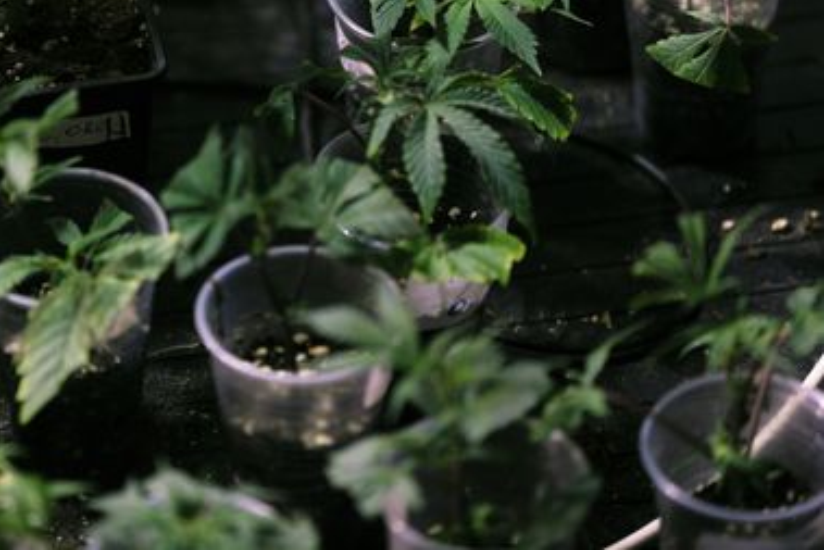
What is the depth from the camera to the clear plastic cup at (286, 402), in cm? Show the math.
Opposite edges: (298, 245), (298, 481)
Physical size across the line of sight ≈ 28.2 cm
Apparent size = 481 − 245 = 236 px
Focal length ≈ 2120 px
Depth = focal length × physical size / apparent size = 2120 × 28.2 / 236 = 253.3 cm
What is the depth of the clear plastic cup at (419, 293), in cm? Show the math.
Opposite edges: (345, 131), (459, 321)
Physical size across the line of sight ≈ 28.8 cm
Apparent size = √((459 − 345)² + (321 − 131)²) = 222 px
Depth = focal length × physical size / apparent size = 2120 × 28.8 / 222 = 275.0 cm
